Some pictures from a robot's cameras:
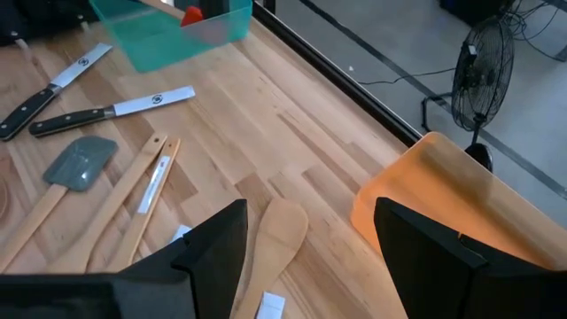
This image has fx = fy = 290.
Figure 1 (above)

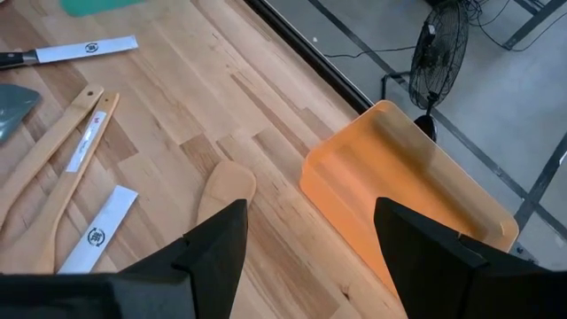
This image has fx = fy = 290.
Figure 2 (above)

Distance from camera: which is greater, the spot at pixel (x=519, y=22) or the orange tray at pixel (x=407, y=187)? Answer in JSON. {"answer": "spot at pixel (x=519, y=22)"}
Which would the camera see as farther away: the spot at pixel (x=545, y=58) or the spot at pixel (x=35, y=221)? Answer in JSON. {"answer": "spot at pixel (x=545, y=58)"}
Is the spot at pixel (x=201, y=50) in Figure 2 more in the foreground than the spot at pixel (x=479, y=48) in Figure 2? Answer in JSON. {"answer": true}
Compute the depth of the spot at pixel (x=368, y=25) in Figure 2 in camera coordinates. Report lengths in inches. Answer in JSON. {"answer_in": 83.5}
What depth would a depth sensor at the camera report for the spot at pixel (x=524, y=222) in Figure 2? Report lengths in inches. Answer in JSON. {"answer_in": 62.9}
